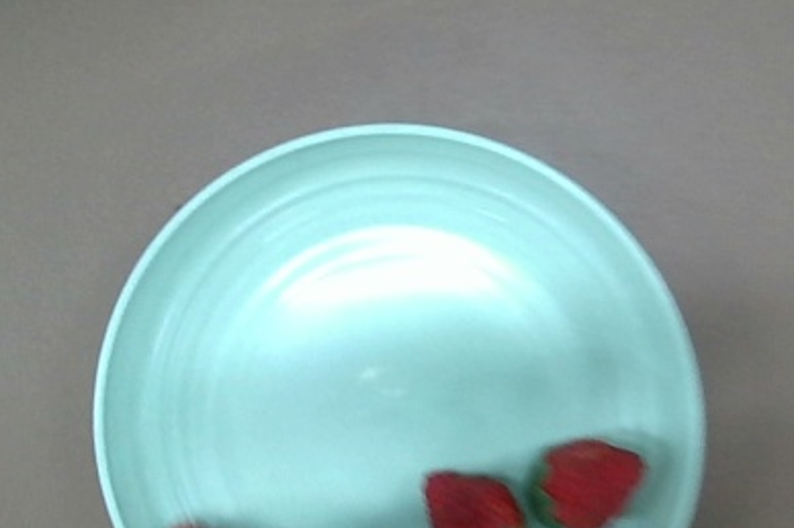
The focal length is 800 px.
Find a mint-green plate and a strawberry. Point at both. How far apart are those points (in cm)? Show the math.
Mint-green plate: at (383, 305), depth ≈ 27.1 cm
Strawberry: at (479, 522), depth ≈ 25.9 cm
Gap across the image ≈ 7.9 cm
Depth gap = 27.1 − 25.9 = 1.2 cm
Straight-line distance = √(gap across the image² + depth gap²) = √(7.9² + 1.2²) = 8.0 cm
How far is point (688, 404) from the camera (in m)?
0.258
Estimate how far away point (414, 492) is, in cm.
27.8
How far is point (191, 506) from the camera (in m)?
0.273
